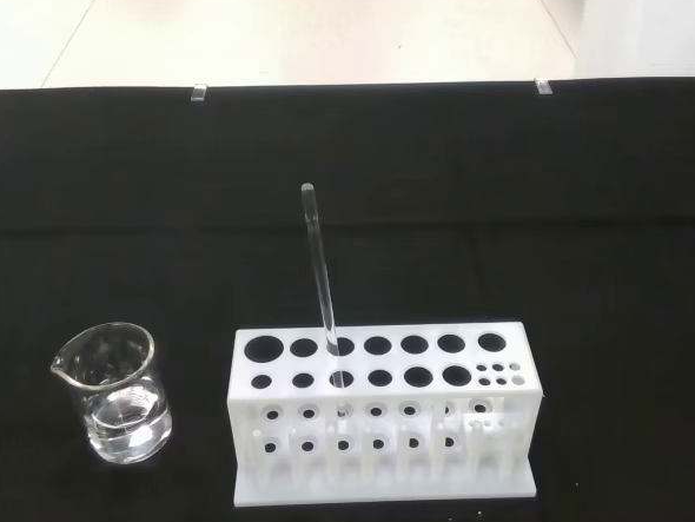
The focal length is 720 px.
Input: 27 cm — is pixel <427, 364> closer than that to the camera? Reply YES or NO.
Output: NO
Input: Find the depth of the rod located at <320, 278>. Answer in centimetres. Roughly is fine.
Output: Looks like 49 cm.
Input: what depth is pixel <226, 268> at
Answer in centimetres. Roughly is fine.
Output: The camera is 76 cm from pixel <226, 268>.
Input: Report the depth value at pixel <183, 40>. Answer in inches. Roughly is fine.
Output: Approximately 107 in.
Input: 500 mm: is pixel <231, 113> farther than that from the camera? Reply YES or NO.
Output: YES
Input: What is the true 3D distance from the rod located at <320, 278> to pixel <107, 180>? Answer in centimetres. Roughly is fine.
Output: roughly 48 cm
